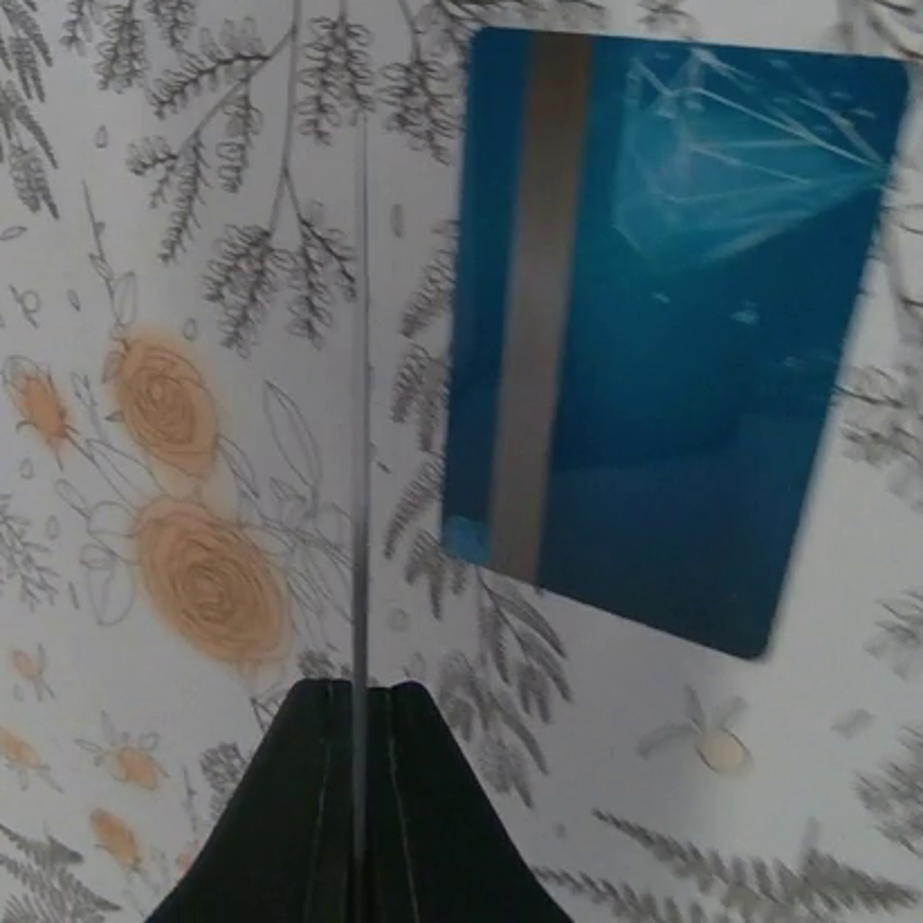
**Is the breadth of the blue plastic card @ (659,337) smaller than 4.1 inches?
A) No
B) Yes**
B

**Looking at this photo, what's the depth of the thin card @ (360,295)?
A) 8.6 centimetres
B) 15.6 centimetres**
B

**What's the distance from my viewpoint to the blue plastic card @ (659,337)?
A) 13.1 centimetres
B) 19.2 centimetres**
A

